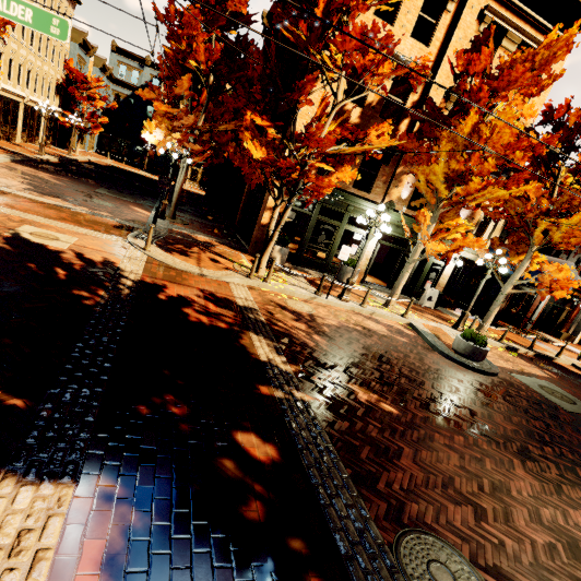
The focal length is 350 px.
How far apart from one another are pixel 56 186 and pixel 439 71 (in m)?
17.9

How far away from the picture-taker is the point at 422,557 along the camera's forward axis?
3.65 metres

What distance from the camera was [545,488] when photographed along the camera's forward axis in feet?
19.4

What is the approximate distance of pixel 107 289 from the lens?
7.23 meters

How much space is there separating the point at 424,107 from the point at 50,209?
608 inches

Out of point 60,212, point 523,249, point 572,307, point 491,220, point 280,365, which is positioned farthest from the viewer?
point 572,307

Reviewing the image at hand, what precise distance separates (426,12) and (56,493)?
19080mm

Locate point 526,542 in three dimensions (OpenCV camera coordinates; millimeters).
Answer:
(2997, 3222, 4495)

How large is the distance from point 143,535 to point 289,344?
17.5 ft

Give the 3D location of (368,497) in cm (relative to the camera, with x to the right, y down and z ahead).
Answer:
(94, 254, 422)

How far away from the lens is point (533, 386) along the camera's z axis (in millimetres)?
11725

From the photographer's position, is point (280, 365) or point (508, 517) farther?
point (280, 365)

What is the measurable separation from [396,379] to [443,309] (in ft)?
43.7

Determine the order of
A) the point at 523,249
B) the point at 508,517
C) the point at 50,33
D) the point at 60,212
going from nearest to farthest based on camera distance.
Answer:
1. the point at 508,517
2. the point at 50,33
3. the point at 60,212
4. the point at 523,249

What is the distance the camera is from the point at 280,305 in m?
10.6

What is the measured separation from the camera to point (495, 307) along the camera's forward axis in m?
16.8

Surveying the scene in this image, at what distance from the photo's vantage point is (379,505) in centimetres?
417

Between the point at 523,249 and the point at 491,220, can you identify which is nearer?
the point at 523,249

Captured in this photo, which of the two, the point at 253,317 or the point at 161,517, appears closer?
the point at 161,517

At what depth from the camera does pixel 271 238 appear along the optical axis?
12357 mm

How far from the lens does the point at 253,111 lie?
11.8 m

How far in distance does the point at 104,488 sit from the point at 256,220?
15310 mm

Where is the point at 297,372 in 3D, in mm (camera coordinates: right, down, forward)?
(118, 1616, 6716)
